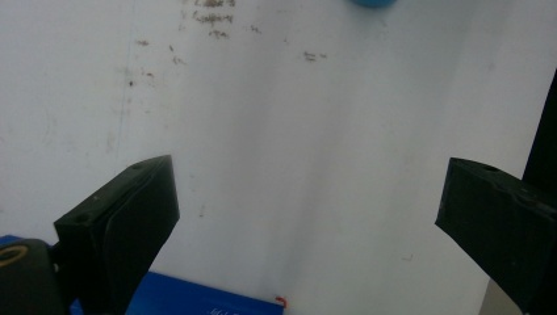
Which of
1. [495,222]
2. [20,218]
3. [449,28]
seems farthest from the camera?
[20,218]

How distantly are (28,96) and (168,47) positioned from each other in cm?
12.5

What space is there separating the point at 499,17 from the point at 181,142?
23.8cm

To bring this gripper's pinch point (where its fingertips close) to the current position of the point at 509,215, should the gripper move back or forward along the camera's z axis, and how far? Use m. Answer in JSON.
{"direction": "back", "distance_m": 0.047}

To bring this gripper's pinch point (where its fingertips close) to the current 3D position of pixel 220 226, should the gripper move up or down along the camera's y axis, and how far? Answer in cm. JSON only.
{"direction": "down", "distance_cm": 4.6}

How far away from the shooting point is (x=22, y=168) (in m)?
0.23

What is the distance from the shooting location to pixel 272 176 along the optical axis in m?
0.21

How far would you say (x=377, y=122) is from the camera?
0.666ft

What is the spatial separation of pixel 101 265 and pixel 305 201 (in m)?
0.16

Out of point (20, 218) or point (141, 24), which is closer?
point (141, 24)

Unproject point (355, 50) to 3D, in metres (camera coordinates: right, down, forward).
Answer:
(0.054, -0.075, 0.199)

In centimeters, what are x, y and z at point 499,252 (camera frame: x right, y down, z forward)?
(5.4, 2.3, 7.0)

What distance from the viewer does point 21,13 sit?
221 mm

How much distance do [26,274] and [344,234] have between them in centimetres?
19.1

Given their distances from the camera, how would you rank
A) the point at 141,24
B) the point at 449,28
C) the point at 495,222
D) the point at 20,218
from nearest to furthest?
the point at 495,222, the point at 449,28, the point at 141,24, the point at 20,218

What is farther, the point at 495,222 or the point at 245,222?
the point at 245,222

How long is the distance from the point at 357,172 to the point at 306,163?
38 millimetres

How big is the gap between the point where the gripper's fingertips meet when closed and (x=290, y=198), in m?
0.10

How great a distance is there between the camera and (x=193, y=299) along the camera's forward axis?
21.1 centimetres

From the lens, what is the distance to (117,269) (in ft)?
0.21

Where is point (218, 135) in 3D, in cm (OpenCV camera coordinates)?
(-4.5, -1.7, 21.5)

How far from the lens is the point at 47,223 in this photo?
0.24 meters

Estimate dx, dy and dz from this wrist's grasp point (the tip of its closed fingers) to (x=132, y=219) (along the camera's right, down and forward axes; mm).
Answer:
(-46, 8, -43)

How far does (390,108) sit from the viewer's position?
201 mm

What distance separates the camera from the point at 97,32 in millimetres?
216

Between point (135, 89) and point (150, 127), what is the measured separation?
0.03 meters

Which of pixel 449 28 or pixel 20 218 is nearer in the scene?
pixel 449 28
